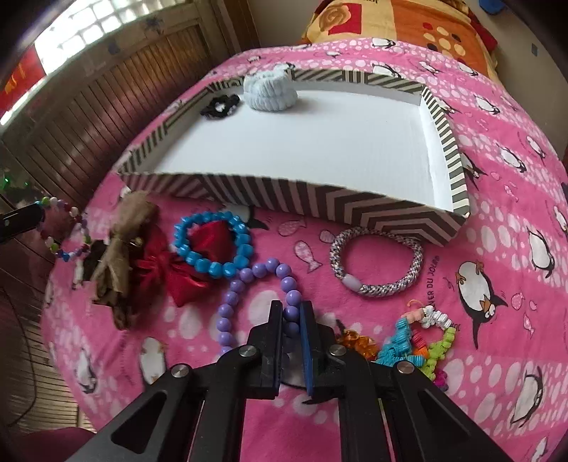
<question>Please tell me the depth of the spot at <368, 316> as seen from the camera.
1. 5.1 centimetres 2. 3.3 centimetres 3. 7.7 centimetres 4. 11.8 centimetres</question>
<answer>4</answer>
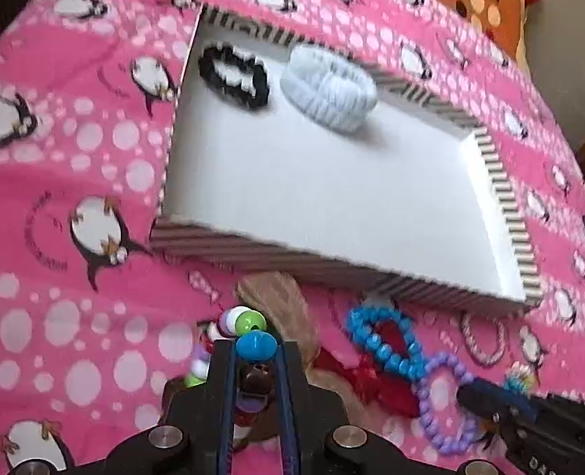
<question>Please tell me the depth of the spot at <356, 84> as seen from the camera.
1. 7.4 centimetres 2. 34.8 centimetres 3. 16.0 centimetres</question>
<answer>2</answer>
